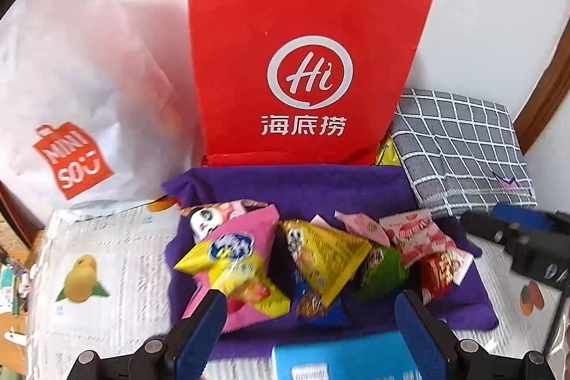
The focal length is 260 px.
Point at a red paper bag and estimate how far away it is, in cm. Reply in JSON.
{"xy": [302, 52], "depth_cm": 20.0}
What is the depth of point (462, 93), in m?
0.390
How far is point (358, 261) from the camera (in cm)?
23.9
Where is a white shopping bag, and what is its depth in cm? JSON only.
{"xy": [117, 149], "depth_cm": 19.6}
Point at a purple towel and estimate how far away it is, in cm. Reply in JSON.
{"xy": [302, 191], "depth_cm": 32.3}
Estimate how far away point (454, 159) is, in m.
0.343
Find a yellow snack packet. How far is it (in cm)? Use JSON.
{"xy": [328, 256], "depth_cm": 22.5}
